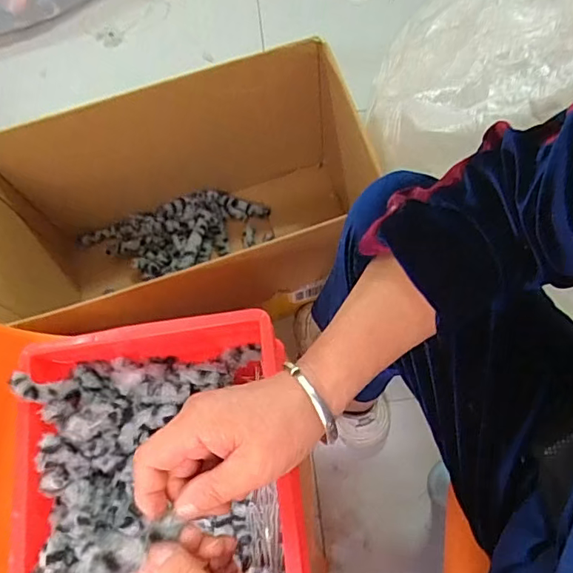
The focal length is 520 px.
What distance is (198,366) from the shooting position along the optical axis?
1.724ft

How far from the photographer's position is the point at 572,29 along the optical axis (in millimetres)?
798

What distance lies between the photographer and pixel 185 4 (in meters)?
1.215

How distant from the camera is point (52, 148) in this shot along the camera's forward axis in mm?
799

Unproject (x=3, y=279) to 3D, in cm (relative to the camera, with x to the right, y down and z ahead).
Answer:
(-37.8, -0.6, 74.3)

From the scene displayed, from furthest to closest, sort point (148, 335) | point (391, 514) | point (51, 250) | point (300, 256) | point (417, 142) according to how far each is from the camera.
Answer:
point (51, 250), point (391, 514), point (300, 256), point (417, 142), point (148, 335)

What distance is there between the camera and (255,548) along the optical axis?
486 millimetres

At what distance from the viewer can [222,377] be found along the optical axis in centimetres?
52.7

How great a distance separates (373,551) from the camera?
780 millimetres

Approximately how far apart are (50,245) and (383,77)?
609 mm

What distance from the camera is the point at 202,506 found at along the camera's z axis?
12.33 inches

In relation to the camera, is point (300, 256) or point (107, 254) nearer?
point (300, 256)

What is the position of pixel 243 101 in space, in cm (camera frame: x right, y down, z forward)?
(-6.3, -27.9, 84.3)

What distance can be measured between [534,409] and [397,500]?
0.433 m

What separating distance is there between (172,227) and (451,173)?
64.0 cm

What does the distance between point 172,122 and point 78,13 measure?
0.509 m

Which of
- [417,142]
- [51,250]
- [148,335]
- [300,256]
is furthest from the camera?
[51,250]

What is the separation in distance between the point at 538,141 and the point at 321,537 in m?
0.653

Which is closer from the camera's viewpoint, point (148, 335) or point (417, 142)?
point (148, 335)

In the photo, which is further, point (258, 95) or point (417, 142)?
point (258, 95)

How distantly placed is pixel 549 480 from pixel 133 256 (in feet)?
2.545

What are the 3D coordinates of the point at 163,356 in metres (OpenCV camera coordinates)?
(-0.125, 0.073, 0.548)

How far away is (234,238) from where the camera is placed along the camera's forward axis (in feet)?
3.223
